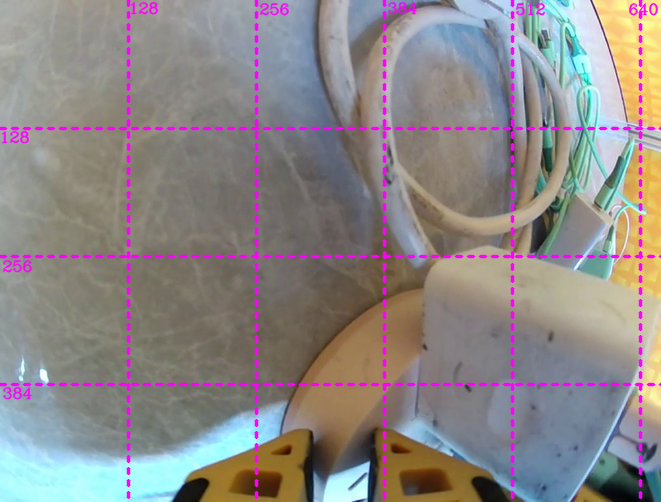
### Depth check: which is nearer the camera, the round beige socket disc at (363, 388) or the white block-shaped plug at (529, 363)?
the white block-shaped plug

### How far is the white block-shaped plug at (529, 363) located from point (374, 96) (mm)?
70 mm

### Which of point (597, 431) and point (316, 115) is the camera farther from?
point (316, 115)

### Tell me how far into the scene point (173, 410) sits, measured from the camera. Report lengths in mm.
80 mm

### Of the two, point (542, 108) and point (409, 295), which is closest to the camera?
point (409, 295)

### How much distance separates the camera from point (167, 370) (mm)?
76 mm

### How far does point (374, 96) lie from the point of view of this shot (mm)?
79 mm

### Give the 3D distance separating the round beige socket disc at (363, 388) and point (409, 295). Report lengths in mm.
40 mm

